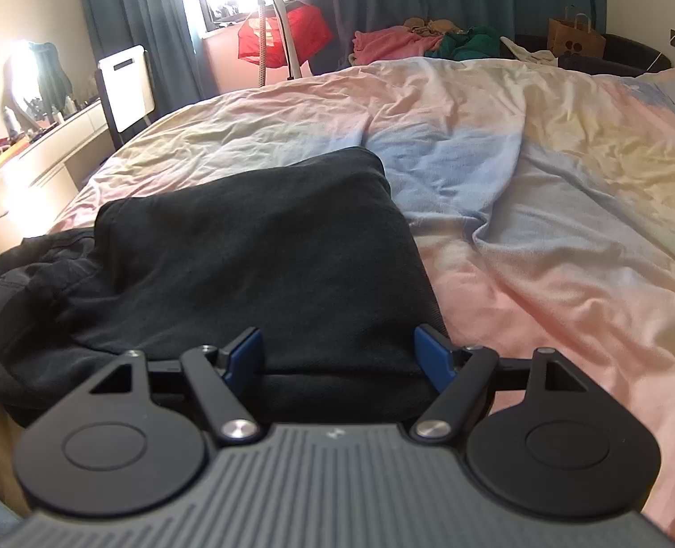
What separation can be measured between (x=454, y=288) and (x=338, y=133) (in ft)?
1.03

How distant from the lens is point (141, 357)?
8.0cm

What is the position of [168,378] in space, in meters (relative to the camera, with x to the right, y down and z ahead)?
(-0.049, 0.031, 0.085)

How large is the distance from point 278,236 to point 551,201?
262mm

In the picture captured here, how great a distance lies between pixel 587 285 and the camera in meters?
0.19

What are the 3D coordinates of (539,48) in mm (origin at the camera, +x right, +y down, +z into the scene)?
(1116, -1218, 1264)

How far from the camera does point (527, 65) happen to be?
598mm

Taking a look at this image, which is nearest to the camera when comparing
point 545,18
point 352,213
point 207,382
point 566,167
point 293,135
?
point 207,382

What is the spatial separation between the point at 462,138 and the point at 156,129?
62.1cm

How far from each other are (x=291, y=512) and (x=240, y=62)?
209.3 cm

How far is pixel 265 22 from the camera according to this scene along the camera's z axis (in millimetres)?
993

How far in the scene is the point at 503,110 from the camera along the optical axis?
0.45 meters

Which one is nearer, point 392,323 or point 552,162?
point 392,323

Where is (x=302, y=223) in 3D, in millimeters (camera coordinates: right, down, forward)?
(-21, -30, 200)

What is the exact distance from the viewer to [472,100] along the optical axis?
48.0 centimetres

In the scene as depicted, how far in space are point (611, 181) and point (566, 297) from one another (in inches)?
10.14

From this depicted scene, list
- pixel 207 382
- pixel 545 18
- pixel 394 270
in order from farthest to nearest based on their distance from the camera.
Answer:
1. pixel 545 18
2. pixel 394 270
3. pixel 207 382

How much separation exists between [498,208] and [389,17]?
1.68m

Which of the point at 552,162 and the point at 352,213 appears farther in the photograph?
the point at 552,162

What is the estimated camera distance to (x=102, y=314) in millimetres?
183

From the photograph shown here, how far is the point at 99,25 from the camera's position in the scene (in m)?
1.28

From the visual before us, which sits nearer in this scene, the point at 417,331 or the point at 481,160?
the point at 417,331

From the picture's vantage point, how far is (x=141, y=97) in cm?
127.3
